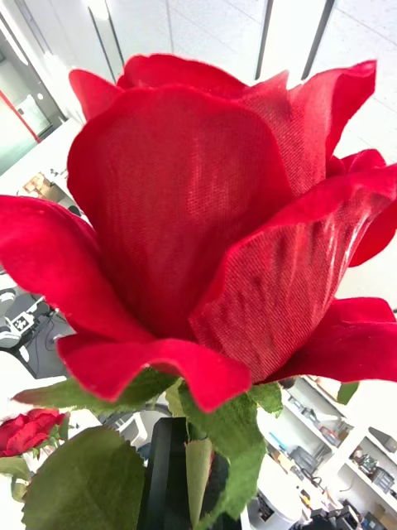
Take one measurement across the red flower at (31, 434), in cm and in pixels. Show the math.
Actual size ~ 6.1 cm
Opposite edges: (22, 414), (37, 446)
Size in pixels = sqrt((37 - 22)**2 + (446 - 414)**2) = 35 px
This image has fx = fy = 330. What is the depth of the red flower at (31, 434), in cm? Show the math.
Distance = focal length * actual size / size in pixels = 330 * 6.1 / 35 = 57.5 cm
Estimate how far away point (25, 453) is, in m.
0.554
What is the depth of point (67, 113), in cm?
646.9
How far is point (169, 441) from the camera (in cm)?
9.4
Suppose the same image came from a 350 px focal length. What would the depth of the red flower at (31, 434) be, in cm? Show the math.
Distance = focal length * actual size / size in pixels = 350 * 6.1 / 35 = 61.0 cm
